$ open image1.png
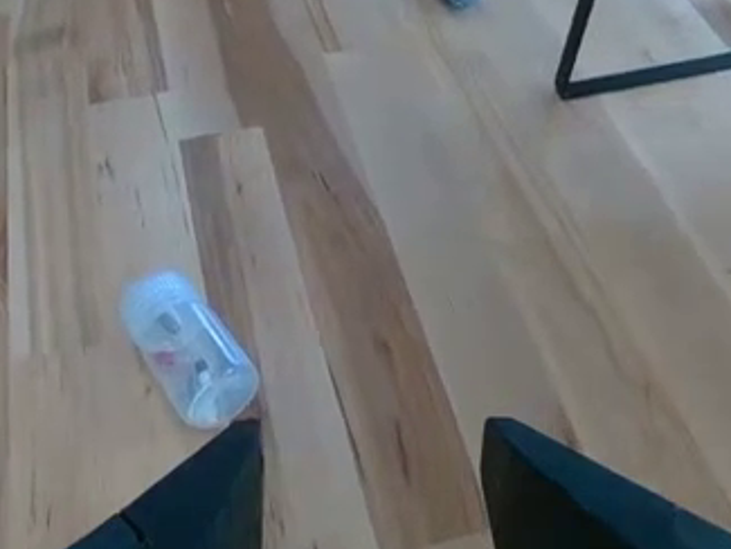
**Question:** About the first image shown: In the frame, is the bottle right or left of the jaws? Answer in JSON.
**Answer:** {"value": "left"}

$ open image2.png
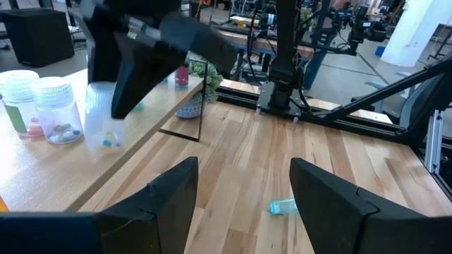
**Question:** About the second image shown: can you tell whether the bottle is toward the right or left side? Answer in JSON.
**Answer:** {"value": "left"}

